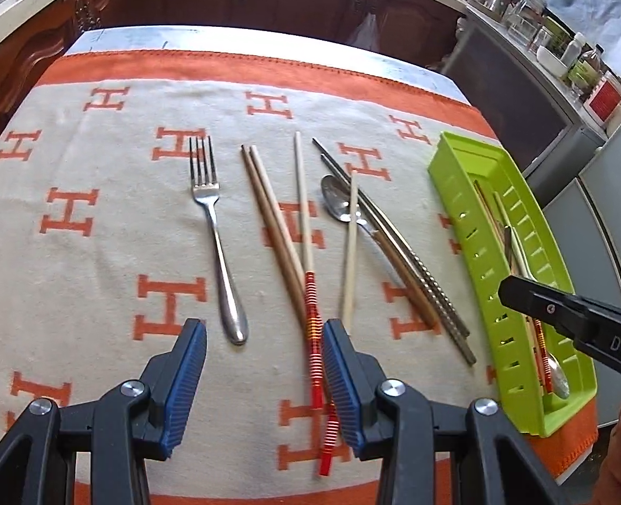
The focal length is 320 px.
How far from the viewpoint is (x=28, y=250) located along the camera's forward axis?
17.1 centimetres

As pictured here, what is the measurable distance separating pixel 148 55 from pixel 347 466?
47.1 cm

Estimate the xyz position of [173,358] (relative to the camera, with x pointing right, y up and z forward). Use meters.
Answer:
(-0.042, -0.034, 0.091)

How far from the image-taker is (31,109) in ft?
0.751

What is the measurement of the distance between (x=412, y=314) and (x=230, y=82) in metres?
0.302

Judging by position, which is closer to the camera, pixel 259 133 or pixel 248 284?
pixel 248 284

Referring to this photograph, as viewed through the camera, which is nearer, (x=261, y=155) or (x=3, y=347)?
(x=3, y=347)

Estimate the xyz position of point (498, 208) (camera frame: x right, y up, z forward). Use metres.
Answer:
(0.230, 0.050, 0.344)

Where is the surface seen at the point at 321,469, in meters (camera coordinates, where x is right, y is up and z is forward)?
(0.012, -0.133, 0.167)

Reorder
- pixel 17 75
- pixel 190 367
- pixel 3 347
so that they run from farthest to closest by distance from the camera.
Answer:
pixel 17 75
pixel 3 347
pixel 190 367

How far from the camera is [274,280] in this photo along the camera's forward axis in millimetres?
221

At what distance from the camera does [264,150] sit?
0.280m

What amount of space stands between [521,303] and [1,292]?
0.340 meters

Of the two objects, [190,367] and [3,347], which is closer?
[190,367]

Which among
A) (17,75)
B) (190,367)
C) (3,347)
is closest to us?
(190,367)

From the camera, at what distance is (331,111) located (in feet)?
1.113

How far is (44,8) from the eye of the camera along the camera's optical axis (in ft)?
0.868

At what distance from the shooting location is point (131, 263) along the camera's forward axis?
0.196 meters

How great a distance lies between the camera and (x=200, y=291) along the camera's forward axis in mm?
202

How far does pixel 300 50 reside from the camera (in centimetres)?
41.1

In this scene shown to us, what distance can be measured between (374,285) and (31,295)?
252 millimetres

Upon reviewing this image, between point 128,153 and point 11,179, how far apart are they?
0.118 metres

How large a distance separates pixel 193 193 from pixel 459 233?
0.245 meters
